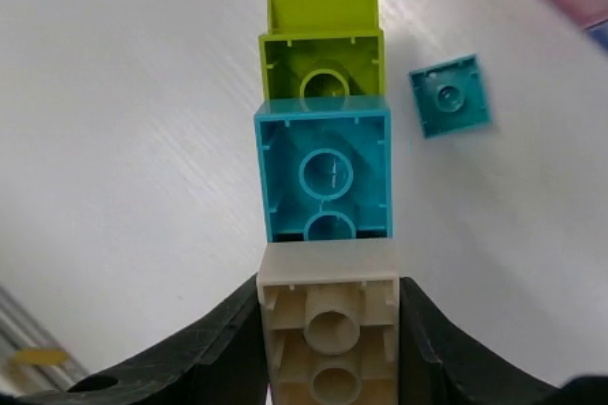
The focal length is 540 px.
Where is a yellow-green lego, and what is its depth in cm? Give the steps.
Pixel: (321, 47)
Endpoints: (263, 35), (380, 30)
Size in the image = sqrt((380 - 263)**2 + (35 - 30)**2) = 117 px
Real size ~ 3.1 cm
Depth = focal length * real size / size in the image = 540 * 3.1 / 117 = 14.3 cm
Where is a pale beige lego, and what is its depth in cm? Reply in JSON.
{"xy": [326, 292], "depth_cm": 12.1}
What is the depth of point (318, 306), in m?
0.120
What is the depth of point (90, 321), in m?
0.327
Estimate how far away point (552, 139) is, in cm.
26.1
